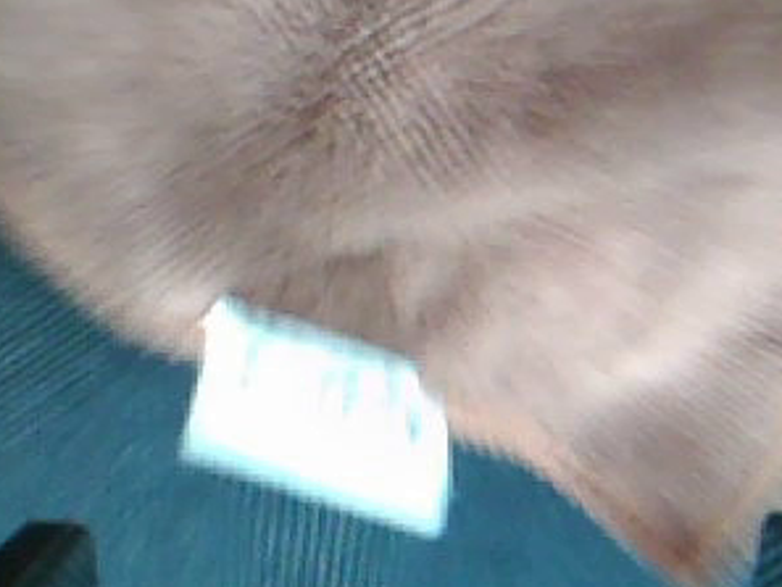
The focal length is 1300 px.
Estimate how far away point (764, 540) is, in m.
0.116
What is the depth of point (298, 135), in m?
0.152
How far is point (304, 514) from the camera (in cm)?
18.9
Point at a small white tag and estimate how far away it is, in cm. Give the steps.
Position in the image: (317, 414)
Edge pixels: (199, 377), (448, 455)
Apparent size = √((448 − 199)² + (455 − 377)²) = 261 px
Physical size ≈ 3.7 cm
Depth = focal length × physical size / apparent size = 1300 × 3.7 / 261 = 18.4 cm
